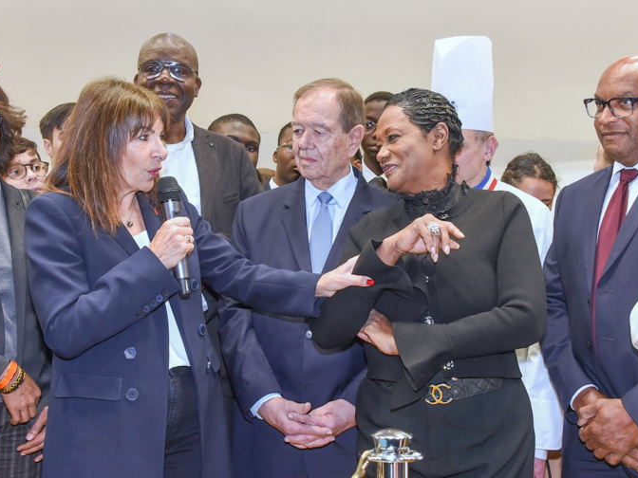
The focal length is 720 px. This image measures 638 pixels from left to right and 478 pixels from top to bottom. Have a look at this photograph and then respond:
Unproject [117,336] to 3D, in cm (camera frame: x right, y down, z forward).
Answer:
(-56, 27, 199)

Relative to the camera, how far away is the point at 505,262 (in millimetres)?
2021

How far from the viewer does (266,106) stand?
6.26m

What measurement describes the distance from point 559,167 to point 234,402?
4.57 metres

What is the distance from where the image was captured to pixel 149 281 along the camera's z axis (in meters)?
1.91

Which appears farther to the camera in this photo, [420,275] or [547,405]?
[547,405]

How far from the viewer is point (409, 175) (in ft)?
7.36

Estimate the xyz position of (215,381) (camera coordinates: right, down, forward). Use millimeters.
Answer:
(-311, 431, 2173)

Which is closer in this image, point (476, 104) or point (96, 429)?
point (96, 429)

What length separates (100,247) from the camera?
2021 millimetres

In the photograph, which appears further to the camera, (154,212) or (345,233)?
(345,233)

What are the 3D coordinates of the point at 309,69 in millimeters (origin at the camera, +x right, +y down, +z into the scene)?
(-79, -1479, 6300)

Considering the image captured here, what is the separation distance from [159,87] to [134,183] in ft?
4.53

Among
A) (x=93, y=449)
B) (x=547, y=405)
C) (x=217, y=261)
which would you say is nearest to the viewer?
(x=93, y=449)

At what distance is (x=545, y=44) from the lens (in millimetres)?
6358

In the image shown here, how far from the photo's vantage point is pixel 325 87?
289 centimetres

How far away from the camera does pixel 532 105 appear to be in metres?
6.42

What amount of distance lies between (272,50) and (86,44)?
1.55 m

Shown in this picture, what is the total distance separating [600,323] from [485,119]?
3.70ft

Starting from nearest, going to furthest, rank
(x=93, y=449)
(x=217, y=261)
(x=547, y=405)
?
(x=93, y=449) → (x=217, y=261) → (x=547, y=405)

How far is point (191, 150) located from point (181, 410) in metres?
1.51

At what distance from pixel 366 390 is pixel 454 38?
1.98 metres

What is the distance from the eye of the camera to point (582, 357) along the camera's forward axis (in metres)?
2.52
